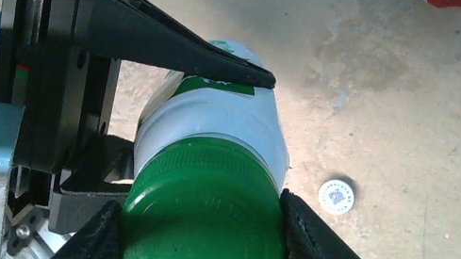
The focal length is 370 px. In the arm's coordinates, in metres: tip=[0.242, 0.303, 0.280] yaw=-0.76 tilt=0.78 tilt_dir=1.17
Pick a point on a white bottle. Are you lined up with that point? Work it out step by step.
White bottle: at (203, 243)
Spot straight below the gripper: (203, 216)
Error right in the picture ≈ 0.002 m
Error up in the picture ≈ -0.005 m
Picture right, in the arm's axes = (cos(yaw), sin(yaw)) = (cos(-0.76), sin(-0.76)) = (0.725, -0.689)
Picture up, in the arm's axes = (-sin(yaw), cos(yaw)) = (0.689, 0.725)
Move = error right × picture right + error up × picture up = 0.002 × (0.725, -0.689) + (-0.005) × (0.689, 0.725) = (-0.002, -0.005) m
Target = tip + move = (0.242, 0.303) + (-0.002, -0.005) = (0.240, 0.298) m
Length of the move = √((-0.002)² + (-0.005)²) = 0.005 m
Lined up (within 0.02 m)? 0.005 < 0.02, so yes
